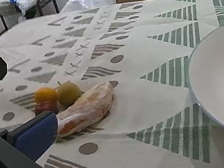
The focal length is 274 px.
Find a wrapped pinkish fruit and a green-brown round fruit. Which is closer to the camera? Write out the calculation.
Wrapped pinkish fruit: pixel (89, 108), depth ~ 26.0 cm
Green-brown round fruit: pixel (68, 93), depth ~ 28.9 cm
Compare the depths: 26.0 < 28.9
Closer to the camera: wrapped pinkish fruit
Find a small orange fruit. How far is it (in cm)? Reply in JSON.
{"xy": [45, 96], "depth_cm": 29.0}
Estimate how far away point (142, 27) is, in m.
0.422
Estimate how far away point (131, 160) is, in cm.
21.3
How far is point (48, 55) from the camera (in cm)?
41.2
